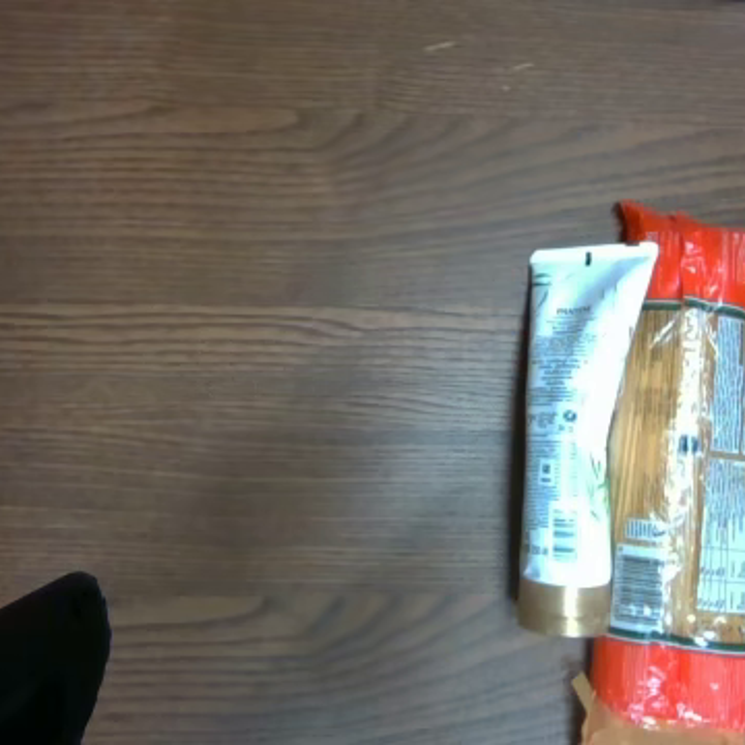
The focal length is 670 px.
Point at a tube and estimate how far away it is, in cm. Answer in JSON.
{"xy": [590, 280], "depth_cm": 37.3}
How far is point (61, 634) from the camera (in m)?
0.085
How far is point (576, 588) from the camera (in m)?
0.336
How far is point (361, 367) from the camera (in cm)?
38.9
